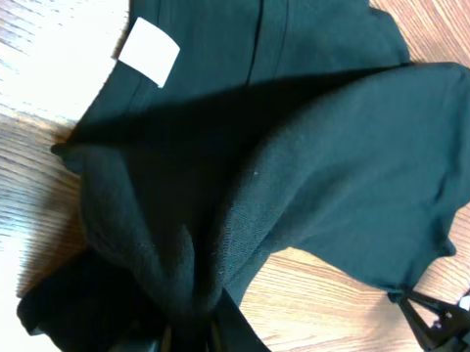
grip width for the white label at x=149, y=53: 3.0 centimeters.
